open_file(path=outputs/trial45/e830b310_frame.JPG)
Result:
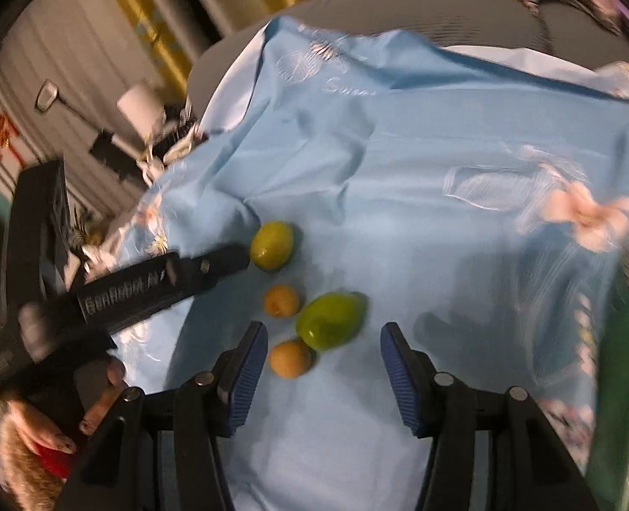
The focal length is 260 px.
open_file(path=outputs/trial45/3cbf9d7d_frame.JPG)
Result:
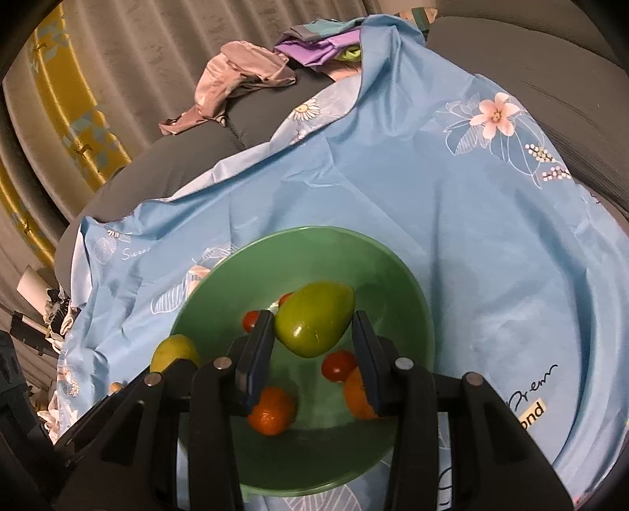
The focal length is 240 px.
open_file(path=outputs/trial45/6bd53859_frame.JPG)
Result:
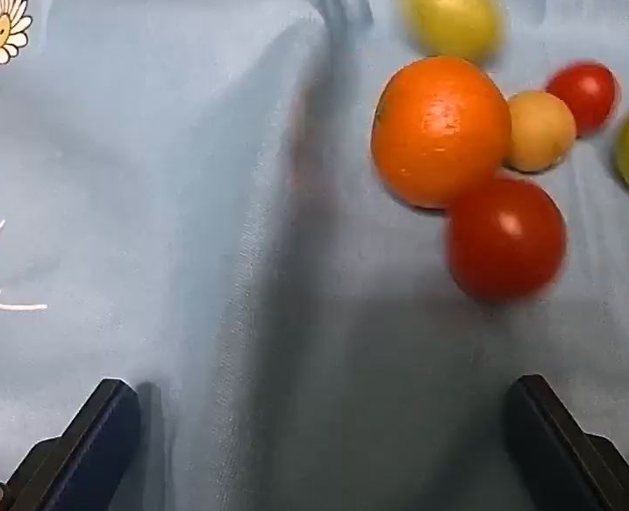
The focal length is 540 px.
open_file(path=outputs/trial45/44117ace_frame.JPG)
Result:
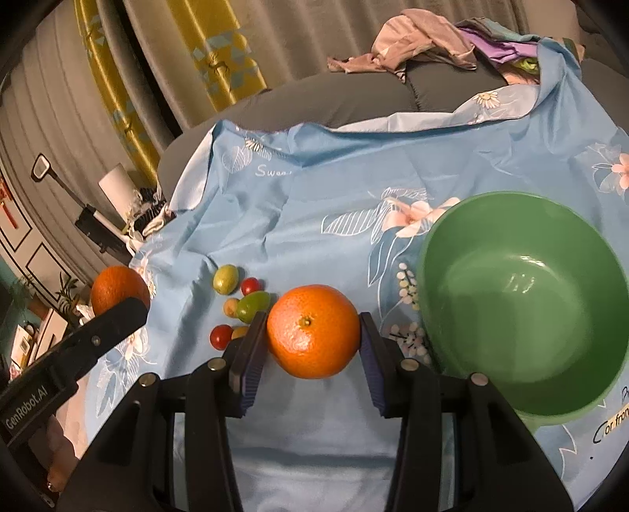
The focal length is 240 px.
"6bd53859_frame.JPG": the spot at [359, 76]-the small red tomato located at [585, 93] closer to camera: The small red tomato located at [585, 93].
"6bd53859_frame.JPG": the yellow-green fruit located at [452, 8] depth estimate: 176mm.
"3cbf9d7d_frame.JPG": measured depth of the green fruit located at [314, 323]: 103mm.
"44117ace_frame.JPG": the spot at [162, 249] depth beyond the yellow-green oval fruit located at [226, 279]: 147mm.
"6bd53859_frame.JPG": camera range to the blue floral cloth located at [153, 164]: 164mm.
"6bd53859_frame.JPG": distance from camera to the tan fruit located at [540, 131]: 152mm.
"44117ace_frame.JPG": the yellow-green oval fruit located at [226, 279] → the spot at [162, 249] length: 268mm.
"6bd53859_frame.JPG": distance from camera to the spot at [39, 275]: 141mm.
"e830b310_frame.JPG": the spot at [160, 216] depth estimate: 332mm.
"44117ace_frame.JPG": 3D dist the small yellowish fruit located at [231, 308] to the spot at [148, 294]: 161mm.
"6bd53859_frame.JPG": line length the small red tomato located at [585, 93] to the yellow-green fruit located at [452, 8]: 58mm.
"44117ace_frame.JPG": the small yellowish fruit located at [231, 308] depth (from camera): 276mm.
